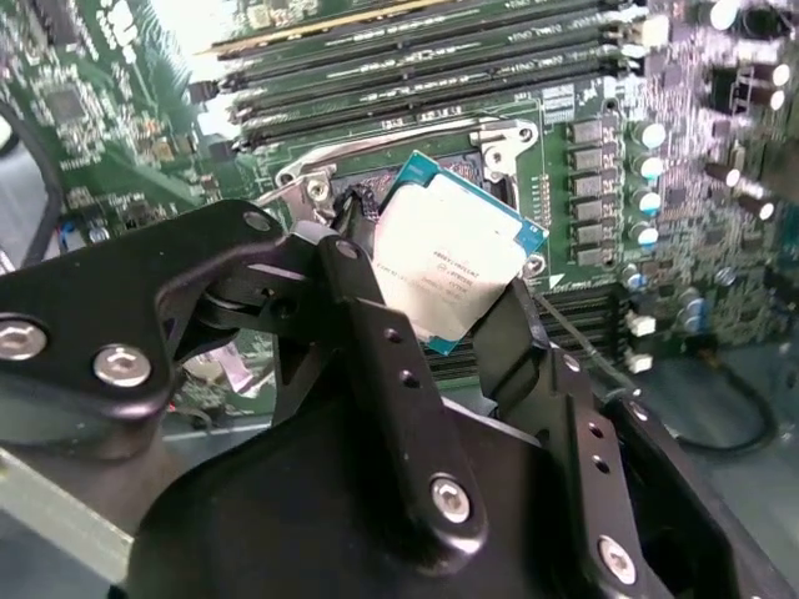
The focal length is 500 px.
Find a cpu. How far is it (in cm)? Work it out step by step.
Pixel: (452, 265)
Edge pixels: (377, 218), (498, 295)
Span in pixels = sqrt((498 - 377)^2 + (295 - 218)^2) = 143 px
Physical span ≈ 4.3 cm
Depth = focal length * physical span / span in pixels = 500 * 4.3 / 143 = 15.0 cm
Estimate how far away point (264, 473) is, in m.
0.061
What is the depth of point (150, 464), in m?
0.062
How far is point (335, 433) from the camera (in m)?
0.071
